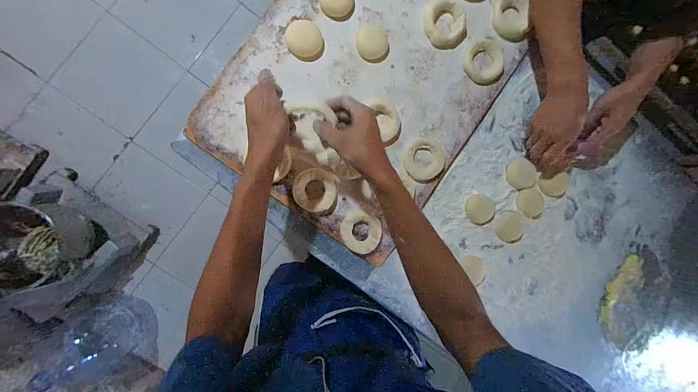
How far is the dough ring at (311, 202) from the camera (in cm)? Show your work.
Opposite edges: (315, 167), (315, 215)
True span: about 8.3 cm
Apparent span = 215 - 167 = 48 px
Focal length: about 300 px
Distance = focal length * true span / apparent span = 300 * 8.3 / 48 = 51.9 cm
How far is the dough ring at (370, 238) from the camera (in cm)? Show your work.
Opposite edges: (358, 210), (358, 254)
True span: about 8.1 cm
Apparent span = 254 - 210 = 44 px
Distance = focal length * true span / apparent span = 300 * 8.1 / 44 = 55.2 cm
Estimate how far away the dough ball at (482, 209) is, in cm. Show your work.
Opposite edges: (480, 194), (480, 225)
True span: about 6.1 cm
Apparent span = 225 - 194 = 31 px
Distance = focal length * true span / apparent span = 300 * 6.1 / 31 = 59.0 cm
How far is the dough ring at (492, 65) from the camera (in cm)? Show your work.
Opposite edges: (484, 39), (484, 85)
True span: about 8.8 cm
Apparent span = 85 - 39 = 46 px
Distance = focal length * true span / apparent span = 300 * 8.8 / 46 = 57.4 cm
